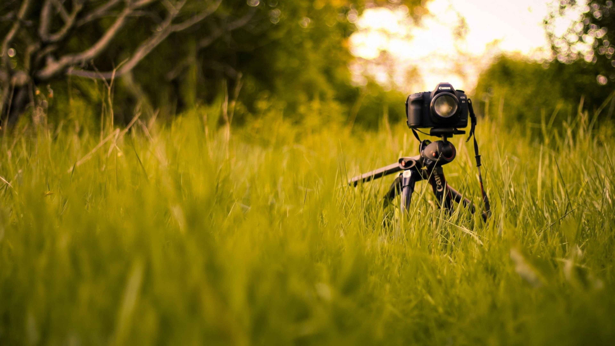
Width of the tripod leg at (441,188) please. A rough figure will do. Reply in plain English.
The true width of the tripod leg at (441,188) is 32 mm.
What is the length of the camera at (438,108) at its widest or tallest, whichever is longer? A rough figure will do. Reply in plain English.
Along its longest axis, the camera at (438,108) measures 148 mm.
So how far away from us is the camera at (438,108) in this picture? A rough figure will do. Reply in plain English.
Measured from the camera, the camera at (438,108) is 1005 mm away.
